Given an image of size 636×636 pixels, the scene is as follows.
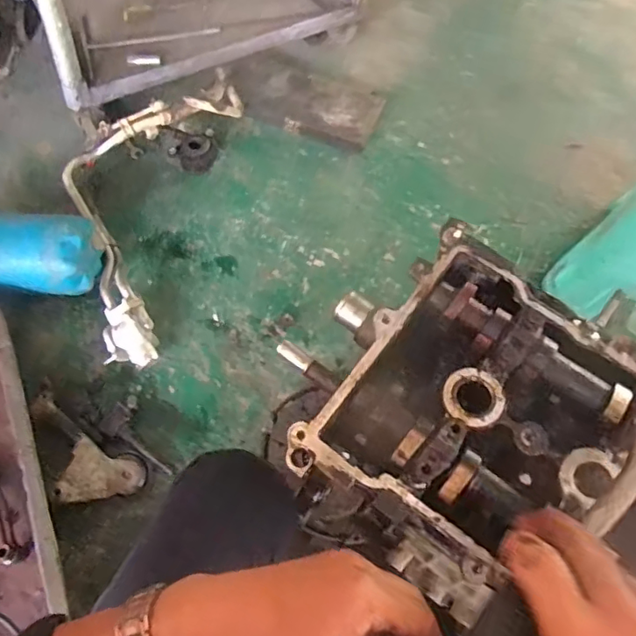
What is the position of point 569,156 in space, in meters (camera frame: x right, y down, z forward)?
(0.528, -0.345, 1.279)

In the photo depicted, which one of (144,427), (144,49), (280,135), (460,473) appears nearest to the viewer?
(460,473)

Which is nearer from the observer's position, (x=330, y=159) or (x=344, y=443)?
(x=344, y=443)

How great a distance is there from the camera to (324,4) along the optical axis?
124.1cm

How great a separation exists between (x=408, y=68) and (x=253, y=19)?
15.97 inches

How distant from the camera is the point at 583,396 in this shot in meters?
0.41

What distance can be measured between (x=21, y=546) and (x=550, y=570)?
72.3 centimetres

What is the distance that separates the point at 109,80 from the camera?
102.9 cm

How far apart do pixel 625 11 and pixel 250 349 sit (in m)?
1.32

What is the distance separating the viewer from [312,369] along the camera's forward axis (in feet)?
1.67

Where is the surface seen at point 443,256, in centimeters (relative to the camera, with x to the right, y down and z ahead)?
(9.4, -4.7, 44.6)

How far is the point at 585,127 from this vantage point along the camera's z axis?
1350 mm

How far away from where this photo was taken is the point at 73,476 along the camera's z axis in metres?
0.75

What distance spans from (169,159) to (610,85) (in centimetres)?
102.9

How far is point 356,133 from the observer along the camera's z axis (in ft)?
4.03

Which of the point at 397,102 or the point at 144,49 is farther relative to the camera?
the point at 397,102

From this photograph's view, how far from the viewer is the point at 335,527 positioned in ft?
2.74

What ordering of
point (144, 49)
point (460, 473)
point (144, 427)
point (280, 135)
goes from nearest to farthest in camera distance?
point (460, 473) → point (144, 427) → point (144, 49) → point (280, 135)

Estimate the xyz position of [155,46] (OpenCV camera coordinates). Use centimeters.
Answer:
(-31.9, -53.0, 106.2)

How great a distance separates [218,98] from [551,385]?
0.95m

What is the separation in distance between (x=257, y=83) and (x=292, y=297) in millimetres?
484

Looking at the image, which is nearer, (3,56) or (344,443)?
(344,443)

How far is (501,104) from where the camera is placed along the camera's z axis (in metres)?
1.34
